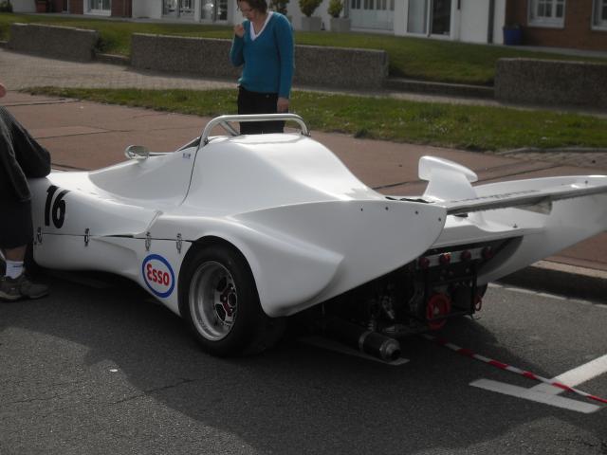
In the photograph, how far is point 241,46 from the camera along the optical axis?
9031 millimetres

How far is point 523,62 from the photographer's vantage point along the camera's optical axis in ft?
58.3

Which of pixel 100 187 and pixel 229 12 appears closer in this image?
pixel 100 187

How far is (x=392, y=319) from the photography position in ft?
18.5

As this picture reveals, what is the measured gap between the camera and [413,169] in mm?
11406

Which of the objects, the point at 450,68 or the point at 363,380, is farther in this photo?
the point at 450,68

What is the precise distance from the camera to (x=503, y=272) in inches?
242

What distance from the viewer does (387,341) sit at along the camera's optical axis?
5422 millimetres

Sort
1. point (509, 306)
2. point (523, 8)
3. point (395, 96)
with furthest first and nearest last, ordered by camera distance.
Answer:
point (523, 8)
point (395, 96)
point (509, 306)

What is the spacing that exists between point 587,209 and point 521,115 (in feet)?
30.8

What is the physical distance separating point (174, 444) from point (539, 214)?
8.74 ft

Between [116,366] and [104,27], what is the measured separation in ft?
80.6

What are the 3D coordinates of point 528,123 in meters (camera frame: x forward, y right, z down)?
(14.36, 3.05, -1.40)

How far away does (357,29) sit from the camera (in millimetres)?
33062

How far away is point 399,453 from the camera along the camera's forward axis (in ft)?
15.4

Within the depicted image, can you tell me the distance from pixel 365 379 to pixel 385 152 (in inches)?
279

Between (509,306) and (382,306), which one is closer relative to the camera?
(382,306)

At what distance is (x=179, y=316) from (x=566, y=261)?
3.25m

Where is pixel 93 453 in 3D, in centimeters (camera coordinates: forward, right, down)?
(462, -91, 98)

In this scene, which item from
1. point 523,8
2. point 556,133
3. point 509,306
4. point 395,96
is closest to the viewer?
point 509,306

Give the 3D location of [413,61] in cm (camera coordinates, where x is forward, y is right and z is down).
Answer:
(2095, 218, -329)

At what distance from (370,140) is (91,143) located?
11.3ft

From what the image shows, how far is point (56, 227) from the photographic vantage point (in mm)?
6984
